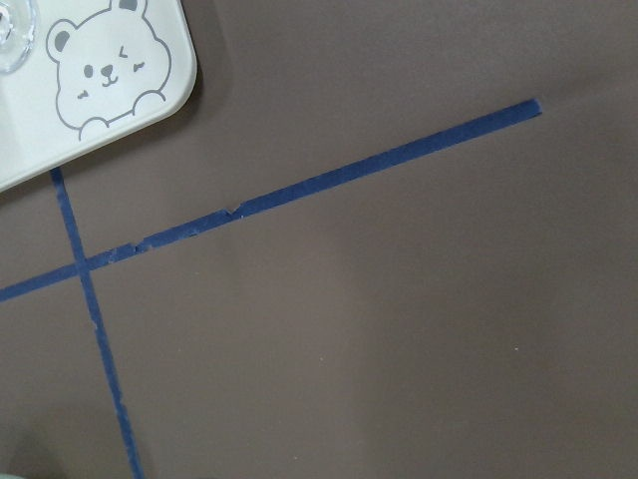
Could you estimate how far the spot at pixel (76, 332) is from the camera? 35.0 centimetres.
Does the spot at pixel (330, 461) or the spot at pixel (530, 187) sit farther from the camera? The spot at pixel (330, 461).
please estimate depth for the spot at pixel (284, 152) 29.4 centimetres.
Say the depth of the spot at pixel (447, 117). 26.4 centimetres.
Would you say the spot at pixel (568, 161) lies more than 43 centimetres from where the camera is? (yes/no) No.
